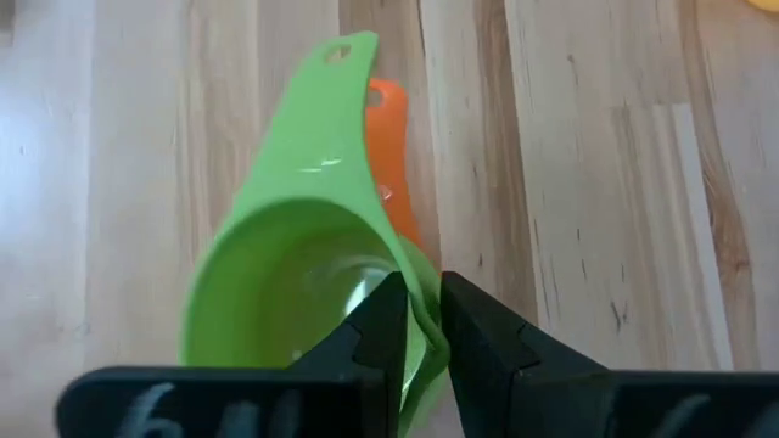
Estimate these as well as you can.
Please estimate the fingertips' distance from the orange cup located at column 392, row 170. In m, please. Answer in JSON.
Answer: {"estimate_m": 0.097}
